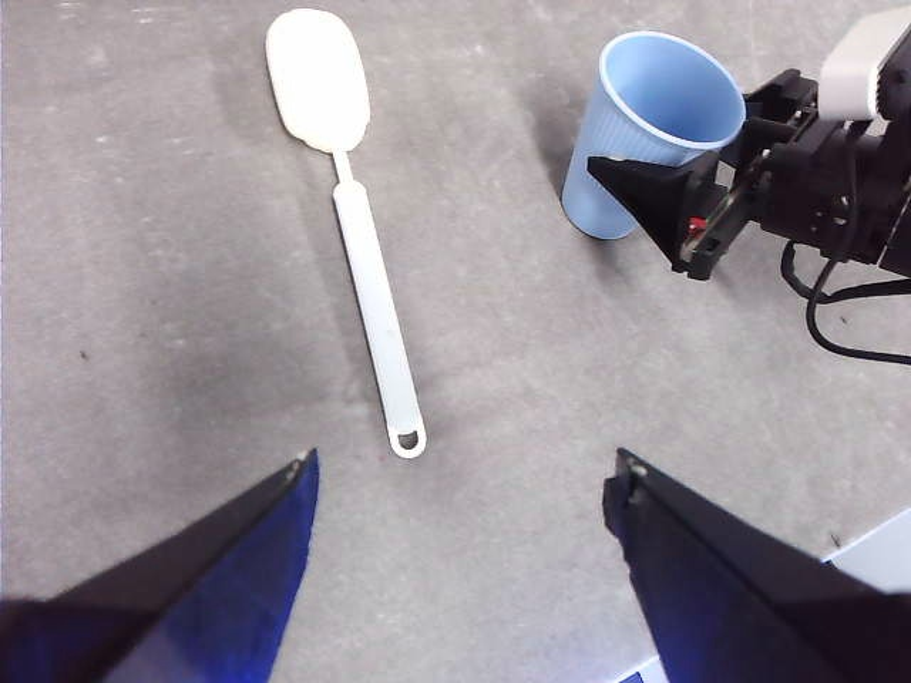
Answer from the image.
Operator: 11 cm forward along the gripper axis — would that still leave it short of the brush at pixel (372, 306)? Reply YES or NO.
Robot: YES
Operator: Give the lateral move that would center the gripper on the brush at pixel (372, 306). (in centimetres) Just the number. Use signs: + is right.
Robot: -5.4
